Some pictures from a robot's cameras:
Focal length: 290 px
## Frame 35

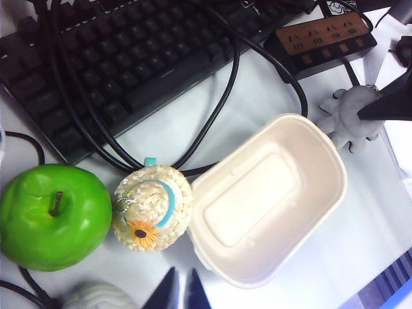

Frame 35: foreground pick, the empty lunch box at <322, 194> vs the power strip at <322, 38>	empty lunch box
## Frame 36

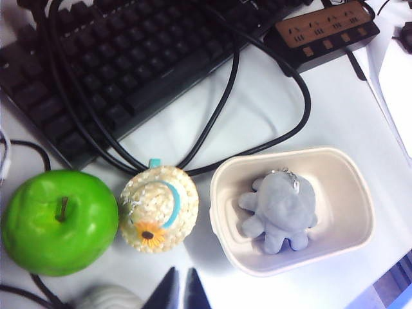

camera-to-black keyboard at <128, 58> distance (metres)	0.301
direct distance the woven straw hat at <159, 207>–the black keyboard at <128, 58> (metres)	0.163
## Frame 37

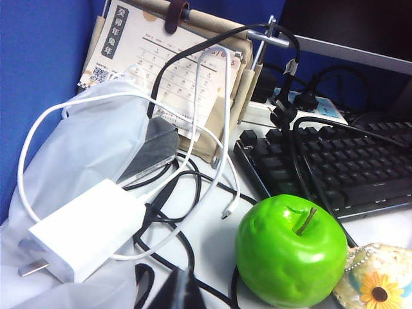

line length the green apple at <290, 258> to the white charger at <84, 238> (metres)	0.136
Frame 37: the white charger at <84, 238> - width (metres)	0.049
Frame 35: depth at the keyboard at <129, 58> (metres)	0.300
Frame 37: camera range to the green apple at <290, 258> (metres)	0.193
